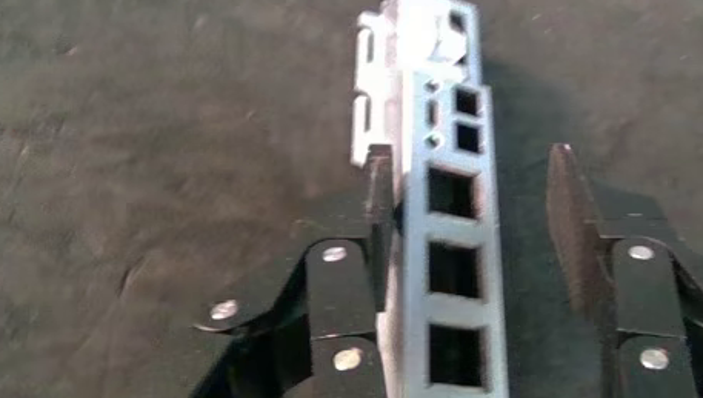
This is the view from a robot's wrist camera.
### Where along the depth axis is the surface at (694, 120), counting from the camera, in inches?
10.1

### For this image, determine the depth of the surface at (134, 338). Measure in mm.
165

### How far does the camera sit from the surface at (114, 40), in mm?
190

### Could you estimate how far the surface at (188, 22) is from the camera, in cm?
20.0

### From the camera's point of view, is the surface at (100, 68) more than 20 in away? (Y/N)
N

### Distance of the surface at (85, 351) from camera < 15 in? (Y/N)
Y

